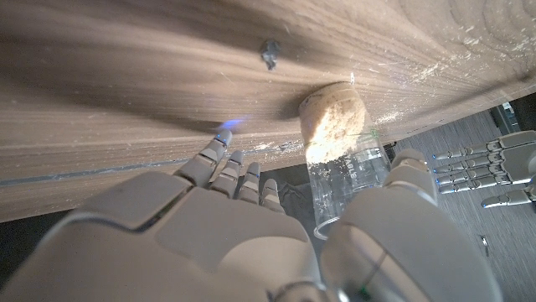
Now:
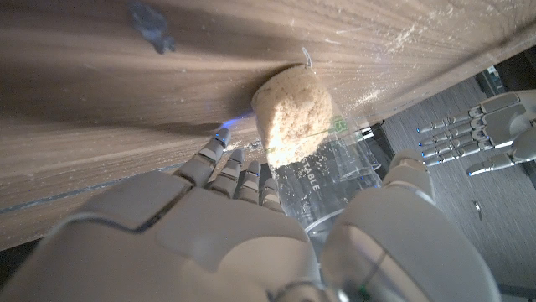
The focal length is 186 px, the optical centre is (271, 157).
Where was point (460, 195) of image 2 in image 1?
[467, 228]
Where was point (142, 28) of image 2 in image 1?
[265, 53]
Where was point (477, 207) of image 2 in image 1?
[484, 242]
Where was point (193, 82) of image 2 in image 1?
[270, 90]
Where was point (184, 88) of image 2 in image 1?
[262, 93]
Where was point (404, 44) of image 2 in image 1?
[427, 76]
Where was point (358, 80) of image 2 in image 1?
[383, 101]
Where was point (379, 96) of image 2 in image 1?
[397, 117]
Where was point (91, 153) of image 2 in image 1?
[176, 133]
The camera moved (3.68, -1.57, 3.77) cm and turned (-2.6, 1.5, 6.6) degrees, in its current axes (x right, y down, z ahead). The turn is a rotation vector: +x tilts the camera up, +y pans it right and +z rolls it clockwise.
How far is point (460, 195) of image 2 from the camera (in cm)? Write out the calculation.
In image 1: (467, 228)
Lens distortion: small, but non-square pixels can throw off triangulation
Depth by eye: about 157.0 cm
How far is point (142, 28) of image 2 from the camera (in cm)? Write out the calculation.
In image 1: (265, 53)
Lens distortion: small, but non-square pixels can throw off triangulation
Depth by eye: about 7.2 cm
